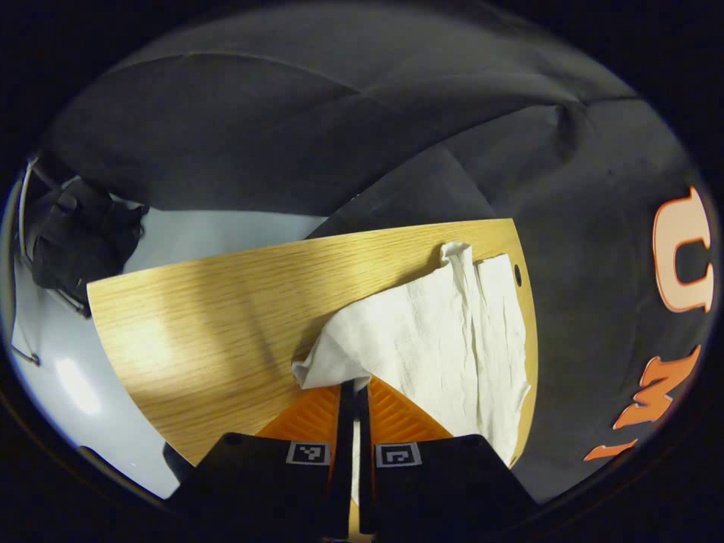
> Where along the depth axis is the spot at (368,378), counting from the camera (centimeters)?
roughly 12.6cm
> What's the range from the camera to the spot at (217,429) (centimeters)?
roughly 8.2cm
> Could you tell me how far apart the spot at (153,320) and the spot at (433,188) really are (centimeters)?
roughly 61.5cm
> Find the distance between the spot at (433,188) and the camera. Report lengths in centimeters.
roughly 56.0cm
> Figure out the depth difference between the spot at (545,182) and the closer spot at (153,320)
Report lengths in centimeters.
roughly 36.0cm
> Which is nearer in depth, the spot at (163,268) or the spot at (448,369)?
the spot at (163,268)
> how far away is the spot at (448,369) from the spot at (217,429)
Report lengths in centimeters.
roughly 20.3cm
